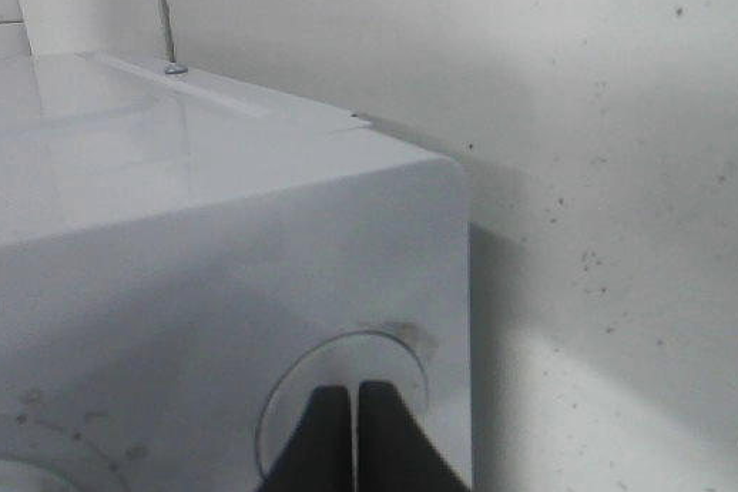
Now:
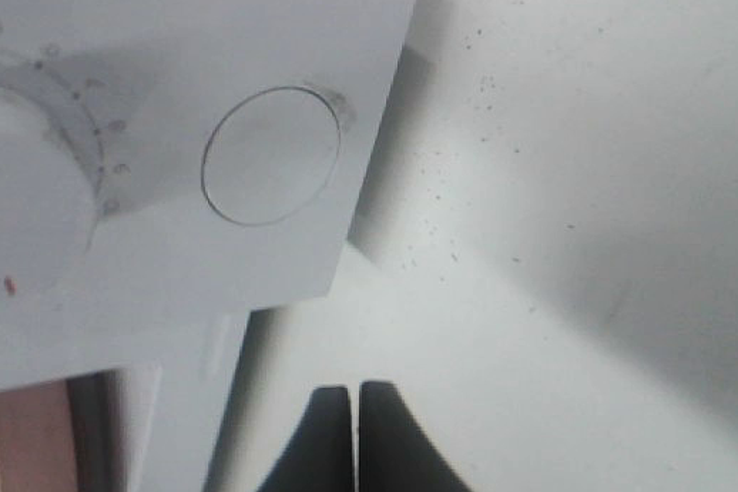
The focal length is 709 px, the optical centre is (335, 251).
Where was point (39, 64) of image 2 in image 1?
[22, 417]
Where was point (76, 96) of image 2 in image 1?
[76, 436]
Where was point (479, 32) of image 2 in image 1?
[561, 201]
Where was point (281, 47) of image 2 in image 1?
[315, 298]
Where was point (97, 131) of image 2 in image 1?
[114, 467]
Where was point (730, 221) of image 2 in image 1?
out of view
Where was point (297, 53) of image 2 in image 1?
[337, 297]
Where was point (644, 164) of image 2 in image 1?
out of view
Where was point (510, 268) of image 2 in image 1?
out of view
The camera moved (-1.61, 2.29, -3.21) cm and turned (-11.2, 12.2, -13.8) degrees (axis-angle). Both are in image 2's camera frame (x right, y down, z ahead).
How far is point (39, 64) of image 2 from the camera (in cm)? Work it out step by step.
Same point in image 1: (22, 417)
Lens distortion: small
Corrected for the turn = (22, 417) rotated by (11.2, -12.2, 13.8) degrees = (-190, 181)
Shift in x = -190 − 39 = -229 px
Pixels from centre = -190 − 335 = -525 px
Depth = (focal length × move right − pixels from centre × move ahead) ÷ shift = (709 × (-1.61) − (-525) × (-3.21)) ÷ (-229) = (-1141.49 − 1685.25) ÷ (-229) = -2826.74 ÷ (-229) = 12.3 cm
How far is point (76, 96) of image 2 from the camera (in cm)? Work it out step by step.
Same point in image 1: (76, 436)
Lens distortion: small
Corrected for the turn = (76, 436) rotated by (11.2, -12.2, 13.8) degrees = (-127, 215)
Shift in x = -127 − 76 = -203 px
Pixels from centre = -127 − 335 = -462 px
Depth = (focal length × move right − pixels from centre × move ahead) ÷ shift = (709 × (-1.61) − (-462) × (-3.21)) ÷ (-203) = (-1141.49 − 1483.02) ÷ (-203) = -2624.51 ÷ (-203) = 12.9 cm
